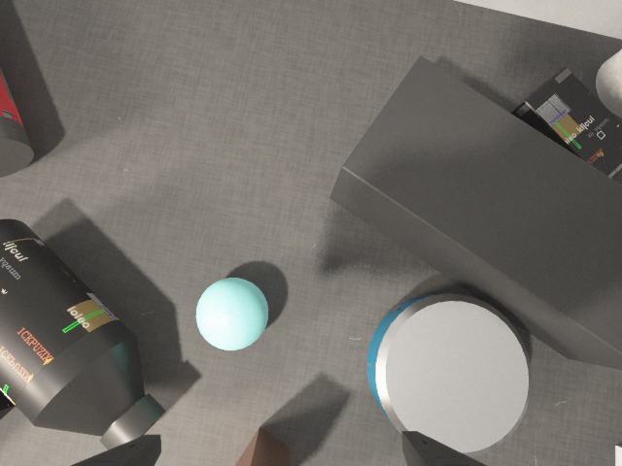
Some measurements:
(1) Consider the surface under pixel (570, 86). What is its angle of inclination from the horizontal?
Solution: 0°
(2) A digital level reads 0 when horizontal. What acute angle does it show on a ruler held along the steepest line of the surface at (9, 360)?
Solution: 13°
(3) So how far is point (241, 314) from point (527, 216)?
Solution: 15.1 centimeters
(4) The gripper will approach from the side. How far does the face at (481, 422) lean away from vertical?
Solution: 90°
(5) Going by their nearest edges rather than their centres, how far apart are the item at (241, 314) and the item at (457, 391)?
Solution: 6.2 centimeters
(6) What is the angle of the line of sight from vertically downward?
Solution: 10°
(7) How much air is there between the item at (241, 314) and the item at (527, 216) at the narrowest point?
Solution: 7.2 centimeters
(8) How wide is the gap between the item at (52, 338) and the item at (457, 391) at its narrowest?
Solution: 11.1 centimeters
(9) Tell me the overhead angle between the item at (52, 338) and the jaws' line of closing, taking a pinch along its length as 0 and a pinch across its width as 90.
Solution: 45°
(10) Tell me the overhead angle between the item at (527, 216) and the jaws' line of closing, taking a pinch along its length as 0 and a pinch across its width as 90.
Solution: 35°
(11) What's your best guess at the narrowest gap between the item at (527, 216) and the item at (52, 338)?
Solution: 13.6 centimeters
